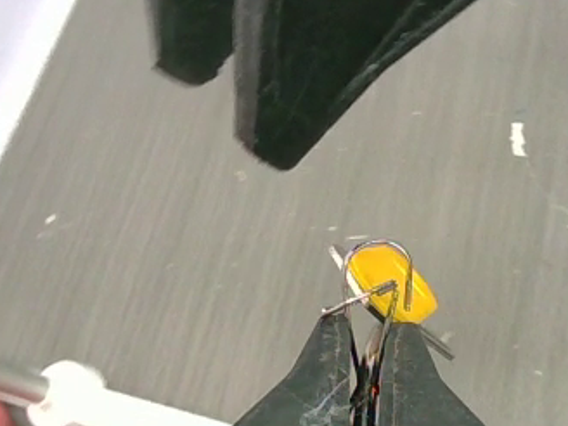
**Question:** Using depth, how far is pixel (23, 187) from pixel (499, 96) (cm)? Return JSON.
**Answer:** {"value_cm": 49.0}

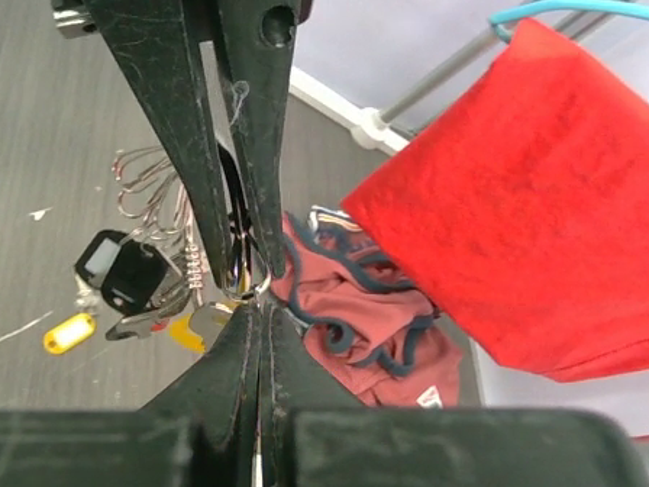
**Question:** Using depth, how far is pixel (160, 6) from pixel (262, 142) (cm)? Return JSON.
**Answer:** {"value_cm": 4.1}

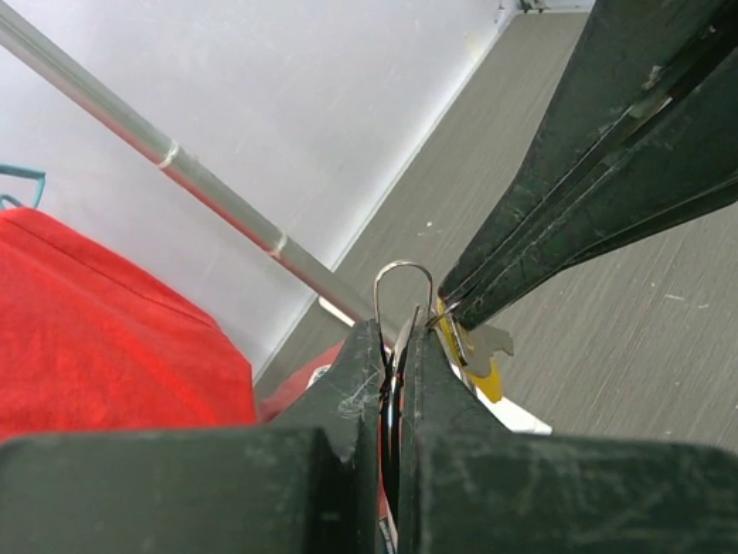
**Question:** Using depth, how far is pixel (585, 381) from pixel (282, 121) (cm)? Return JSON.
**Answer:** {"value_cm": 48.3}

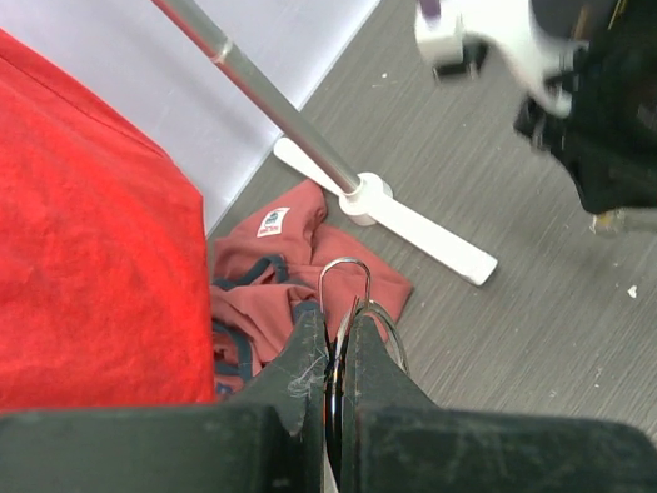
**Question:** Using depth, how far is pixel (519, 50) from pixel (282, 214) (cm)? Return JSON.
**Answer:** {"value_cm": 41.8}

